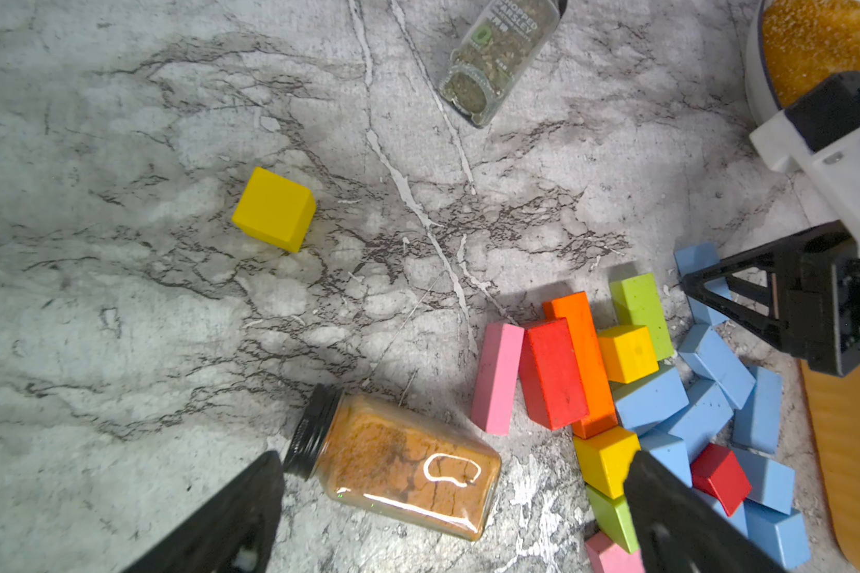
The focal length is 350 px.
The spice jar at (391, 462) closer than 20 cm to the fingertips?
Yes
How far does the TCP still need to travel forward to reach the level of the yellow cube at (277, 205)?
4.4 in forward.
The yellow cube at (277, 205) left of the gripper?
Yes
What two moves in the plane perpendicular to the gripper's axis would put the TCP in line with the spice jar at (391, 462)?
1.1 in left and 2.5 in down.
